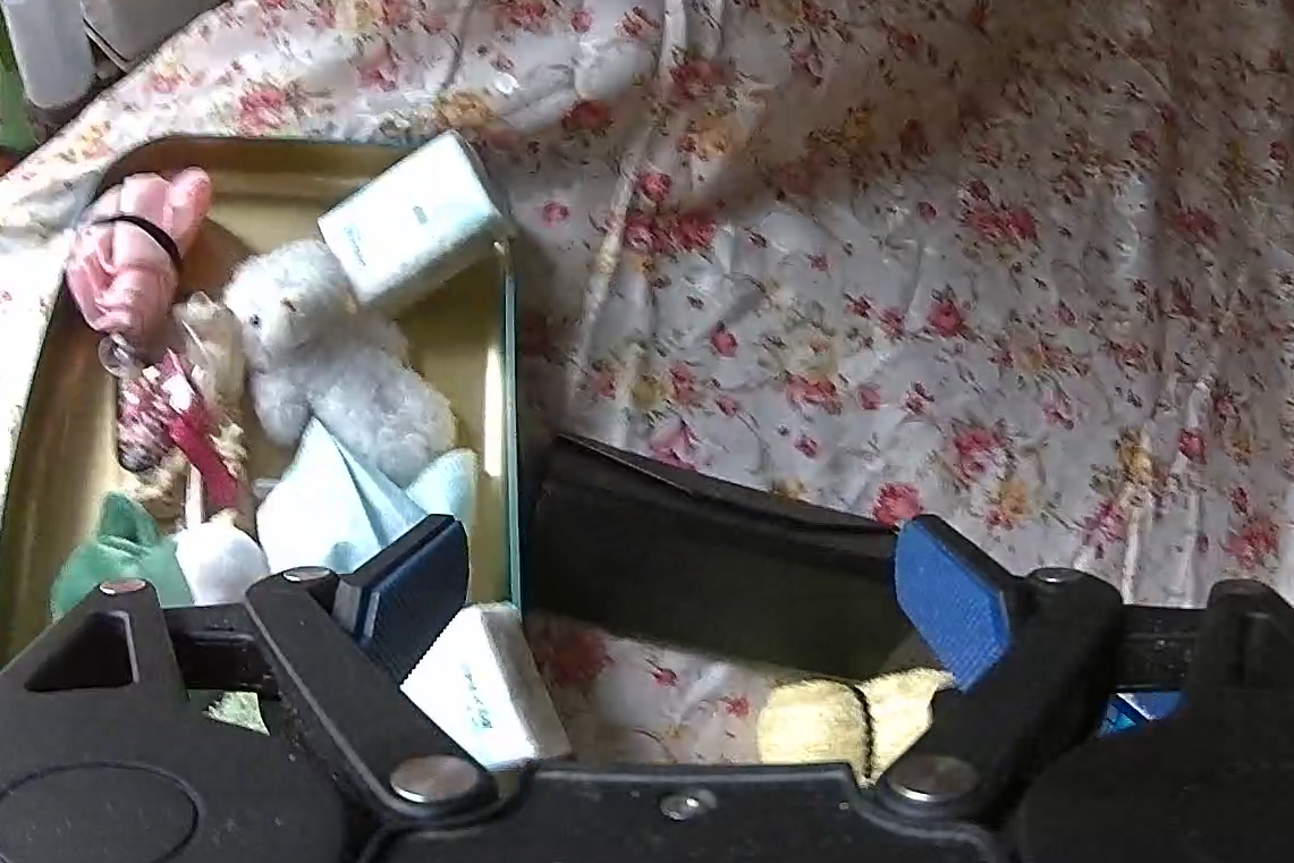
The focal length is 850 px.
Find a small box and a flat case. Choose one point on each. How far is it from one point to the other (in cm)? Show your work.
Small box: at (415, 235), depth ~ 33.3 cm
Flat case: at (704, 558), depth ~ 30.6 cm
Gap across the image ~ 17.0 cm
Depth gap = 33.3 - 30.6 = 2.7 cm
Distance = sqrt(gap across the image**2 + depth gap**2) = sqrt(17.0**2 + 2.7**2) = 17.2 cm
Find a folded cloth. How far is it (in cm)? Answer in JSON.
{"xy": [341, 501], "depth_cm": 26.7}
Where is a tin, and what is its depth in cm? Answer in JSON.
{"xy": [37, 433], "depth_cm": 26.0}
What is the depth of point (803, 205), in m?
0.446
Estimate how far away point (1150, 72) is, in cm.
58.7
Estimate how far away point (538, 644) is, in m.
0.316
